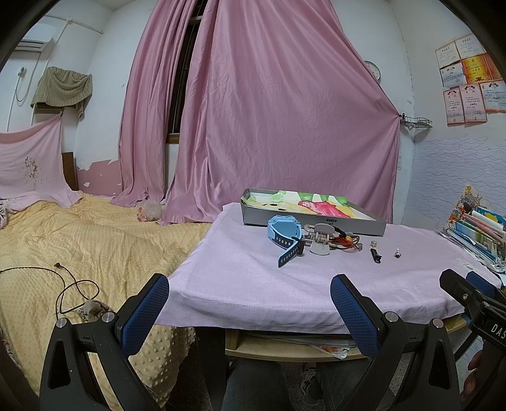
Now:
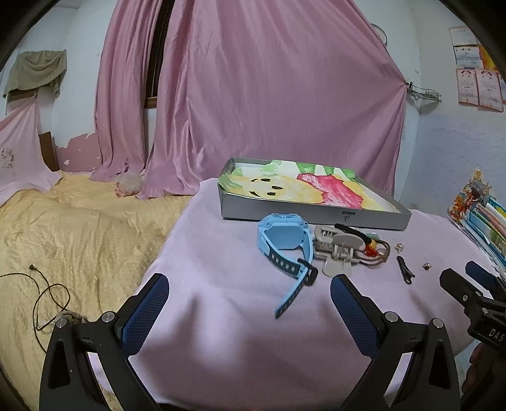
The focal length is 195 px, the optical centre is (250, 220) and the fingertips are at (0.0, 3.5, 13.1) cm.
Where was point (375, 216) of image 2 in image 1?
[354, 223]
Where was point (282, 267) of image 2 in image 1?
[282, 244]
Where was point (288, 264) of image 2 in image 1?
[286, 241]
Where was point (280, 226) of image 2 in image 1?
[282, 222]
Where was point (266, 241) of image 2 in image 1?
[273, 229]
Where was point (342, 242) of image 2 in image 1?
[320, 230]
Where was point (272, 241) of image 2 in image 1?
[277, 229]
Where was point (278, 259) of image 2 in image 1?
[280, 238]
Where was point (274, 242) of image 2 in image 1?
[278, 230]
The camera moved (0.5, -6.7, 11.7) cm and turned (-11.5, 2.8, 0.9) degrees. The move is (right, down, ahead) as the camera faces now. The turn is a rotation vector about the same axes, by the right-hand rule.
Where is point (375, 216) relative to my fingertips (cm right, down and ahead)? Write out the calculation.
In image 1: (354, 223)
Lens distortion: large, but it mostly cancels out here
With the camera's turn undone = (354, 223) rotated by (11.5, -2.8, -0.9) degrees = (343, 182)
Shift in y = 182 − 216 = -34 px
Pixels from centre = 182 − 220 = -38 px
Depth = (focal length × move down − pixels from centre × move ahead) ÷ shift = (195 × (-6.7) − (-38) × 11.7) ÷ (-34) = (-1306.5 − (-444.6)) ÷ (-34) = -861.9 ÷ (-34) = 25.3 cm
Right of the camera ≈ 19.1 cm
Down from the camera ≈ -0.6 cm
Offset = (right, down, depth) − fingertips = (19.1, -0.6, 25.3) − (0.0, 3.5, 13.1) = (19.1, -4.1, 12.2) cm
Between the fingers? no
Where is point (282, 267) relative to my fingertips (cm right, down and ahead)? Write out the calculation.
In image 1: (282, 244)
Lens distortion: small
With the camera's turn undone = (282, 244) rotated by (11.5, -2.8, -0.9) degrees = (272, 204)
Shift in y = 204 − 267 = -63 px
Pixels from centre = 204 − 220 = -16 px
Depth = (focal length × move down − pixels from centre × move ahead) ÷ shift = (195 × (-6.7) − (-16) × 11.7) ÷ (-63) = (-1306.5 − (-187.2)) ÷ (-63) = -1119.3 ÷ (-63) = 17.8 cm
Right of the camera = (x − centre x) × depth ÷ focal length = (282 − 250) × 17.8 ÷ 195 = 2.9 cm
Down from the camera = (y − centre y) × depth ÷ focal length = (267 − 220) × 17.8 ÷ 195 = 4.3 cm
Offset = (right, down, depth) − fingertips = (2.9, 4.3, 17.8) − (0.0, 3.5, 13.1) = (2.9, 0.8, 4.7) cm
Between the fingers? no
